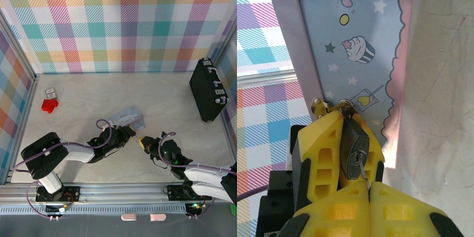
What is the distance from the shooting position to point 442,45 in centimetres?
17.1

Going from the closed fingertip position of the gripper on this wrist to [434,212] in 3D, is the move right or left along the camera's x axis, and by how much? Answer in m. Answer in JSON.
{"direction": "right", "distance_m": 0.019}

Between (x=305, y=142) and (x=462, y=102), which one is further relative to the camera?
(x=462, y=102)

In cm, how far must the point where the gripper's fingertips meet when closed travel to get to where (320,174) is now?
4.5

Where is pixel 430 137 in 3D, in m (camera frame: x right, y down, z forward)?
(0.088, 0.022, 0.221)

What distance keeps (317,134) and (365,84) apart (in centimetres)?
4.6

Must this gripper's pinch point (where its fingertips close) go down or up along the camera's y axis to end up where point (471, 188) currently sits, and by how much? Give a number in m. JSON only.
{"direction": "down", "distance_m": 0.029}

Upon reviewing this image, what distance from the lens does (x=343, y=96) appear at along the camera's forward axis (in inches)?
5.44

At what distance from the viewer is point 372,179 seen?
138 millimetres

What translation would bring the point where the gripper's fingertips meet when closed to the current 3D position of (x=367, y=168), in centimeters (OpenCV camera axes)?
(0.2, 0.0, 4.4)

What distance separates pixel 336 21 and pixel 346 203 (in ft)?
0.30

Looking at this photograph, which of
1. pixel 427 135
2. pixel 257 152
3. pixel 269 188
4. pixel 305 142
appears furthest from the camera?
pixel 257 152

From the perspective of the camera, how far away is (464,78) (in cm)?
15.2

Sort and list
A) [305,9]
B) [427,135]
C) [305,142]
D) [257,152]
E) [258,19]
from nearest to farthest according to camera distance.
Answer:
[305,9] < [305,142] < [427,135] < [258,19] < [257,152]

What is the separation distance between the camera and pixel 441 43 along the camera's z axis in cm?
17.3

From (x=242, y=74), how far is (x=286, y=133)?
31.4 cm

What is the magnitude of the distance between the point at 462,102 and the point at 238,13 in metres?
0.68

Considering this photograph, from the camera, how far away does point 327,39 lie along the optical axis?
0.372 feet

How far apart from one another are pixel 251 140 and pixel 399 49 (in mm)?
810

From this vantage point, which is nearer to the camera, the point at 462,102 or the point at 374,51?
the point at 374,51

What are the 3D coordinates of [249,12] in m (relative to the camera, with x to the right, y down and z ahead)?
(-0.315, -0.316, 0.593)

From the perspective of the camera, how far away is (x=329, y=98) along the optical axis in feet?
0.47

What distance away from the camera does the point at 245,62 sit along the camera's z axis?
2.548 ft

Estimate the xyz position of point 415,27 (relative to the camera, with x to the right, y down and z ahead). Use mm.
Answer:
(66, -100, 210)

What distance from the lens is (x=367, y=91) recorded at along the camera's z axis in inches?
5.24

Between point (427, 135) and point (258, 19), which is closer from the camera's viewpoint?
point (427, 135)

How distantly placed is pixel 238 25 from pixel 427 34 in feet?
2.13
